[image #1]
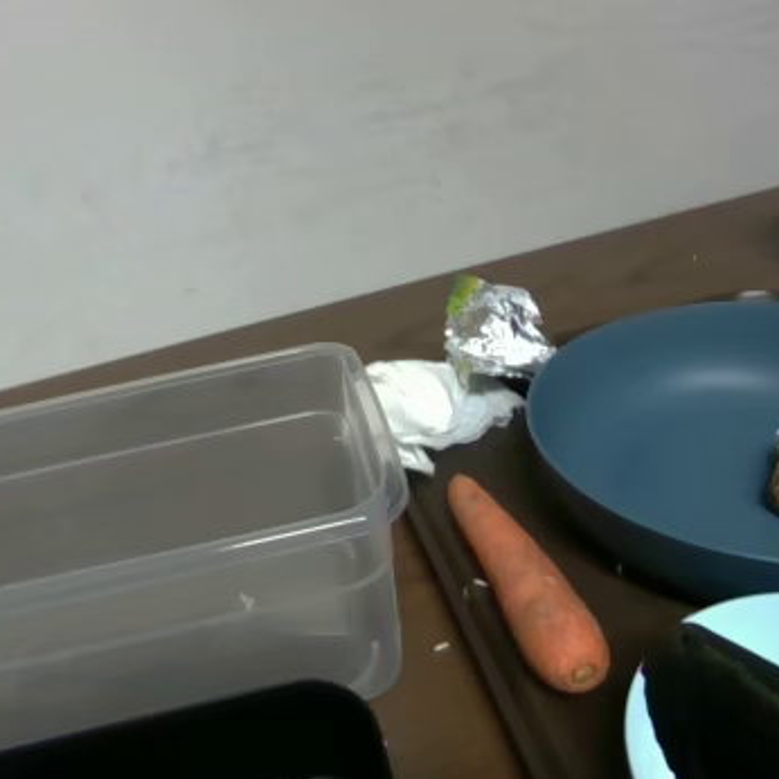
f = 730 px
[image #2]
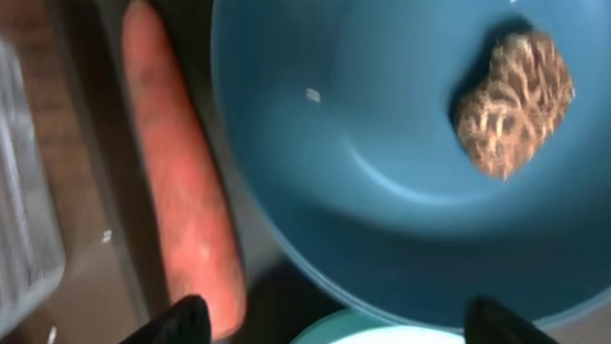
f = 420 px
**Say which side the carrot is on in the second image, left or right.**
Left.

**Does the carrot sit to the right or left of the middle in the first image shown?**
Right.

